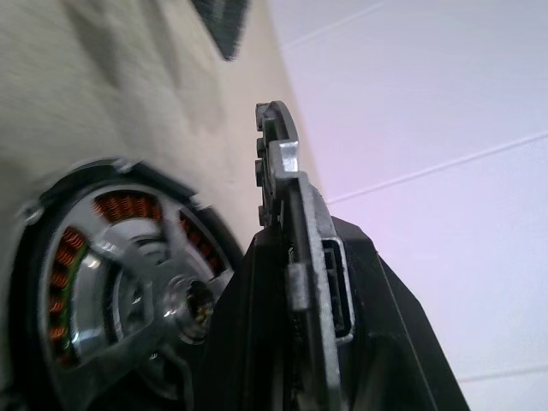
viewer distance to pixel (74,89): 5 in.
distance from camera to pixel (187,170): 8 in.
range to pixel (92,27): 6 in.
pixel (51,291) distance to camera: 3 in.
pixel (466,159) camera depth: 27 in.
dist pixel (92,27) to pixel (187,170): 3 in.
